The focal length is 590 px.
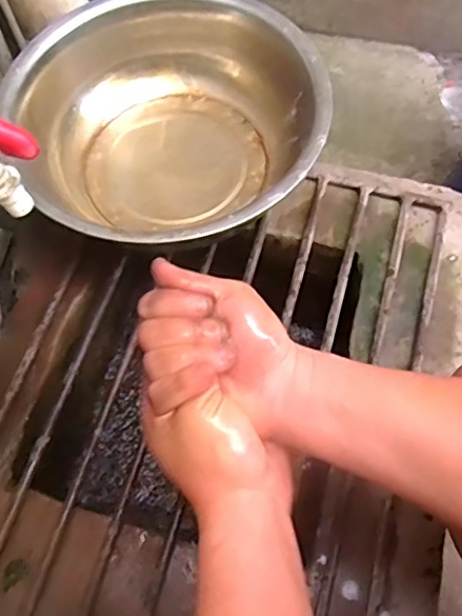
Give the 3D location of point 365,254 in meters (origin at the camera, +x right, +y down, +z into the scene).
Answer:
(0.170, -0.067, 0.746)

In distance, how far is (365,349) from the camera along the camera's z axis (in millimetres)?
685

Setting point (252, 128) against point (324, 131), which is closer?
point (324, 131)

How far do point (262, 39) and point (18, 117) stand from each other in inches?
12.49

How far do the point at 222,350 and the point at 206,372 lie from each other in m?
0.020

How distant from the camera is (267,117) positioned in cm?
81.2

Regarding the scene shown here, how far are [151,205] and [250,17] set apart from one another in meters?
0.268

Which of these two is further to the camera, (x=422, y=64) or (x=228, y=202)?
(x=422, y=64)

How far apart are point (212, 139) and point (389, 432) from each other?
0.562 m

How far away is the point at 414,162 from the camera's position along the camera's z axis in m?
1.032

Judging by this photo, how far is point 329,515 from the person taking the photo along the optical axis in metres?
0.595

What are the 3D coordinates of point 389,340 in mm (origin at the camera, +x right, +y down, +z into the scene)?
(184, 38, 683)

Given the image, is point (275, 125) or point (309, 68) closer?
point (309, 68)

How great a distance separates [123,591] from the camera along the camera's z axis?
2.002 feet

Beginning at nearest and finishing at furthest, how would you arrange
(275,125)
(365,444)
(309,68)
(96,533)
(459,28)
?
(365,444) → (96,533) → (309,68) → (275,125) → (459,28)

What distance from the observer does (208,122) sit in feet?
2.735

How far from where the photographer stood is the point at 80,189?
2.518ft

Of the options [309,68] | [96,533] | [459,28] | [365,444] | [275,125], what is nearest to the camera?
[365,444]

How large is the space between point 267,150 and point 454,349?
354 mm

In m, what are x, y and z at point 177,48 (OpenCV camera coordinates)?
(-0.072, -0.349, 0.812)

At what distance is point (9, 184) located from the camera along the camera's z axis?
33.8cm

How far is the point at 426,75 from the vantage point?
1.119m

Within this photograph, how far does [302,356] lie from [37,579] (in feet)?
1.277
